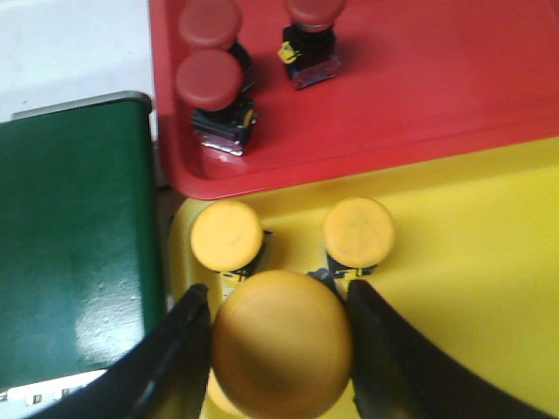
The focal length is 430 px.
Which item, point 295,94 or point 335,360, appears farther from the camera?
point 295,94

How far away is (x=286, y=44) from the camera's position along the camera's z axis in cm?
30.0

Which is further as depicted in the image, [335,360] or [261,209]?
[261,209]

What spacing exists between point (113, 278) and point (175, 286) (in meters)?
0.044

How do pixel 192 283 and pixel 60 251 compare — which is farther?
pixel 192 283

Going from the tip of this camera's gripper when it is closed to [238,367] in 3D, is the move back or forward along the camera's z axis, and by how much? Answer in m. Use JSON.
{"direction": "back", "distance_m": 0.018}

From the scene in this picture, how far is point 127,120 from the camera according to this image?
0.840 feet

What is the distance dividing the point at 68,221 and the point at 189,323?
0.179 meters

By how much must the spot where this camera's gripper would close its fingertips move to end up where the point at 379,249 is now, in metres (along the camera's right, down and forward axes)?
(0.049, -0.007, 0.103)

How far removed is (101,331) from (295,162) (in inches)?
6.56

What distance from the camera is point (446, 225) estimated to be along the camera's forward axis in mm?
295

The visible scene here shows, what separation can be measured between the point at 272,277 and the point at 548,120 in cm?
25.8

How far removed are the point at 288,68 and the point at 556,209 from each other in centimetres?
20.9

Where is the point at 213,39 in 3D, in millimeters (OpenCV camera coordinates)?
(-38, -96, 259)

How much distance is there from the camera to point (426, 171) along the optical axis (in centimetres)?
28.7

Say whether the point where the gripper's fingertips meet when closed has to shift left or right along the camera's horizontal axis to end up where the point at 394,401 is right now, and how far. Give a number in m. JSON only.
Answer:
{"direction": "right", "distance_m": 0.018}

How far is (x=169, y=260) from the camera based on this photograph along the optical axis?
0.877 feet

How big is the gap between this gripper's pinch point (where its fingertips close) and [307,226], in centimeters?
18.5

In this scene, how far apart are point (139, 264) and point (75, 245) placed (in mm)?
38

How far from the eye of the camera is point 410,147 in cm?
28.1

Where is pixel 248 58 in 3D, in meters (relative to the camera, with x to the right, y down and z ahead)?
(-0.020, -0.100, 0.304)

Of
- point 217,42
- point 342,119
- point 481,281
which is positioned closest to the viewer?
point 217,42

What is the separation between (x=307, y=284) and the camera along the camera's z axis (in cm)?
10.6

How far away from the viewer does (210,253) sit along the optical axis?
0.224 metres

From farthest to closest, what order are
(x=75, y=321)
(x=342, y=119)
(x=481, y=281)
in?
(x=342, y=119)
(x=481, y=281)
(x=75, y=321)

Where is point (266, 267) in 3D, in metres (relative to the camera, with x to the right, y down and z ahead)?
(-0.007, 0.046, 0.293)

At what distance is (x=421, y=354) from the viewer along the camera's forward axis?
0.078 meters
